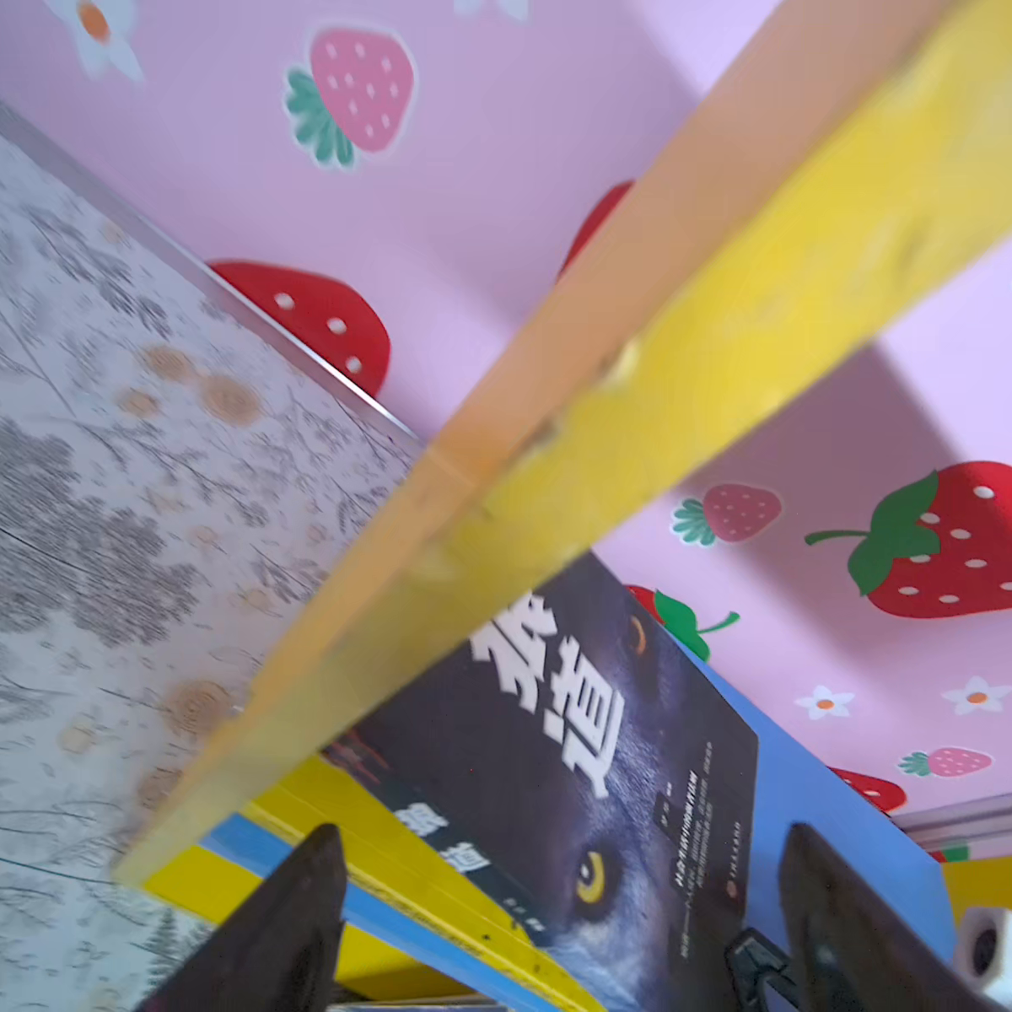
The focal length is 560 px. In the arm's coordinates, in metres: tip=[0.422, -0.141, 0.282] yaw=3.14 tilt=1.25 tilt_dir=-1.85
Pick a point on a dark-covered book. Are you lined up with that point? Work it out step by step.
Dark-covered book: pixel (563, 756)
Spot straight below the gripper: (186, 973)
Gap right in the picture ≈ 0.070 m
Gap up in the picture ≈ 0.054 m
Picture right, in the arm's axes = (cos(yaw), sin(yaw)) = (cos(3.14), sin(3.14)) = (-1.000, 0.002)
Picture up, in the arm's axes = (-sin(yaw), cos(yaw)) = (-0.002, -1.000)
Move = gap right × picture right + gap up × picture up = 0.070 × (-1.000, 0.002) + 0.054 × (-0.002, -1.000) = (-0.070, -0.054) m
New position = tip + move = (0.422, -0.141) + (-0.070, -0.054) = (0.352, -0.195) m
Length of the move = √((-0.070)² + (-0.054)²) = 0.088 m
Lined up (within 0.02 m)? 0.088 ≥ 0.02, so no
